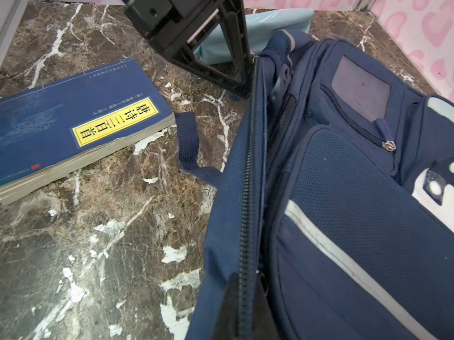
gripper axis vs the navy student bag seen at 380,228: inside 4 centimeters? No.
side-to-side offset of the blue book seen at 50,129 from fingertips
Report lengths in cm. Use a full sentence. Taken left-right from the claw, the blue book seen at 50,129 is located 22 centimeters to the left.
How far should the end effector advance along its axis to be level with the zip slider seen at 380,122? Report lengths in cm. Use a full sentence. Counting only the direction the gripper points, the zip slider seen at 380,122 is ahead of the jaw tips by 18 centimeters.
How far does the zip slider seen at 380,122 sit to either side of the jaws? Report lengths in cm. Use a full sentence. The horizontal offset in the image from the tool tip to the zip slider seen at 380,122 is 17 centimeters to the right.
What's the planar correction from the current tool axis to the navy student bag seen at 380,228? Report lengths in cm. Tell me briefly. It's 10 centimeters to the right and 4 centimeters down.
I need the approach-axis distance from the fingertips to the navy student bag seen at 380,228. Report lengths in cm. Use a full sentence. Counting only the direction the gripper points, the navy student bag seen at 380,228 is ahead of the jaw tips by 6 centimeters.
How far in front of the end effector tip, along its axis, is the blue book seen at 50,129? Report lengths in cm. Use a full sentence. The forward offset of the blue book seen at 50,129 from the gripper's fingertips along the approach axis is 17 centimeters.
